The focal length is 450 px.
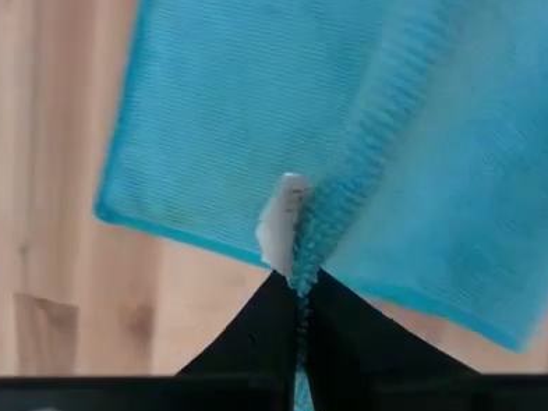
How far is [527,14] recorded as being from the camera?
17.1cm

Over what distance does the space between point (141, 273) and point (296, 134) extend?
10.2cm

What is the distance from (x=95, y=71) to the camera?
211mm

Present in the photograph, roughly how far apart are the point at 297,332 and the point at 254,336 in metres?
0.014

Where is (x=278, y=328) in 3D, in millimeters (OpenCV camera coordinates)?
(1, 20, 72)

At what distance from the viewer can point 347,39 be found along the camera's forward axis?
7.41 inches

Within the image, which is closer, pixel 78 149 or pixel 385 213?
pixel 385 213

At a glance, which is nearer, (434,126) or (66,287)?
(434,126)

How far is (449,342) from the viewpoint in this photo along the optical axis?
19.8 cm

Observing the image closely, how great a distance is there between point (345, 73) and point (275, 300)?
0.434 ft

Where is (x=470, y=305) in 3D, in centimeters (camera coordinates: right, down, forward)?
(8.2, 4.2, 19.2)

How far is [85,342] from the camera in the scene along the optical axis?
23.3 centimetres

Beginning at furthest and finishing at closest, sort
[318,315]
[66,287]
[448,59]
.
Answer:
[66,287] → [448,59] → [318,315]

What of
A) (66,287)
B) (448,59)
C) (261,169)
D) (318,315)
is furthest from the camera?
(66,287)

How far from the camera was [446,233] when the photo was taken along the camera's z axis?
18.7 centimetres

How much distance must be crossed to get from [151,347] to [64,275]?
0.194 feet

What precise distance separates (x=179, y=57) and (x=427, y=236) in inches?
5.22

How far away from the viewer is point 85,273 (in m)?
0.227

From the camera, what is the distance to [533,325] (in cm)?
19.1

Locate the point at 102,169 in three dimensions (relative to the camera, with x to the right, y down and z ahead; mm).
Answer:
(-84, -18, 217)

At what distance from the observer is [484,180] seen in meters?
0.181

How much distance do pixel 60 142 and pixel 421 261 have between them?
179 millimetres

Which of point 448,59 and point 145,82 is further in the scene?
point 145,82
